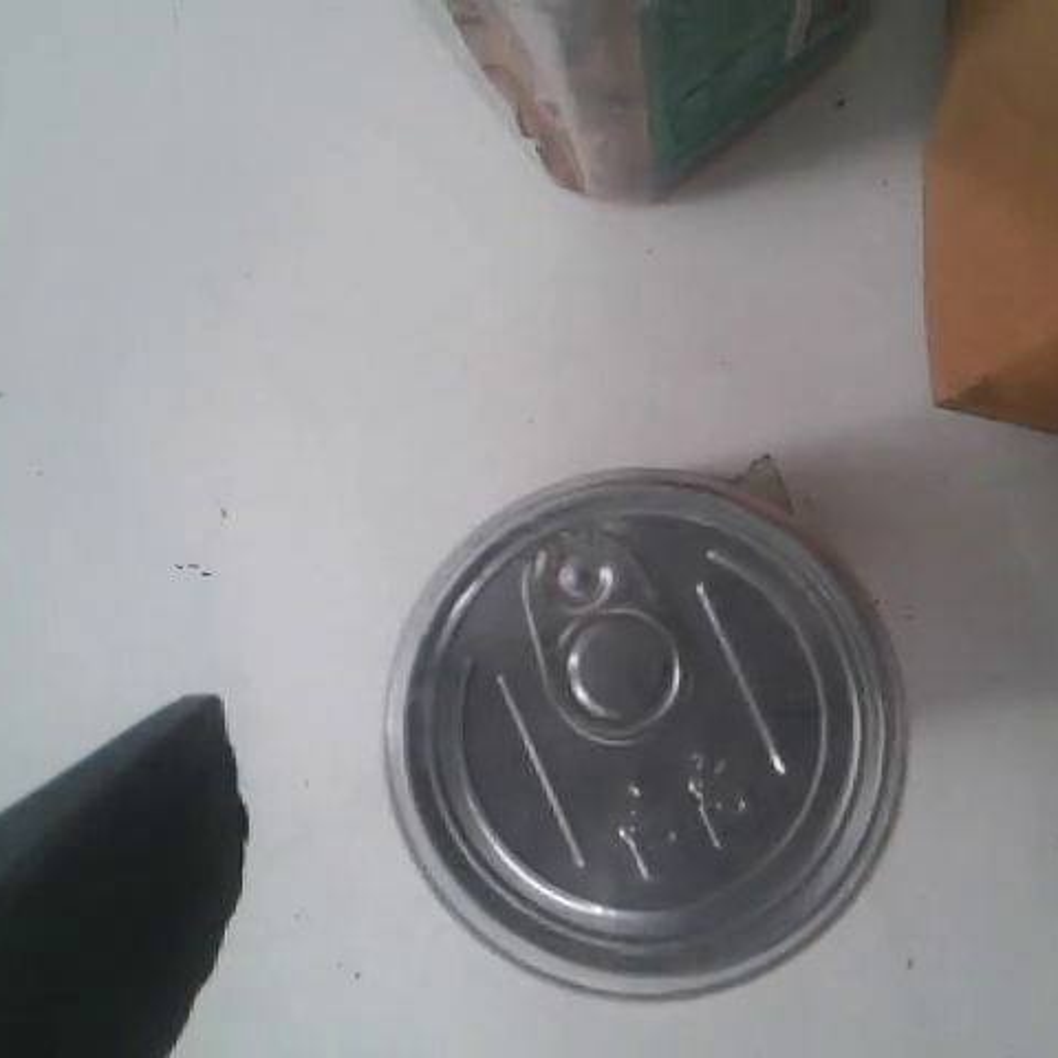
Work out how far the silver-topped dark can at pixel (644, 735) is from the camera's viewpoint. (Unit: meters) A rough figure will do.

In this image, the depth of the silver-topped dark can at pixel (644, 735) is roughly 0.15 meters.

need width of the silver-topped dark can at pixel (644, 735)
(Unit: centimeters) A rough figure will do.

The breadth of the silver-topped dark can at pixel (644, 735) is about 7 centimeters.

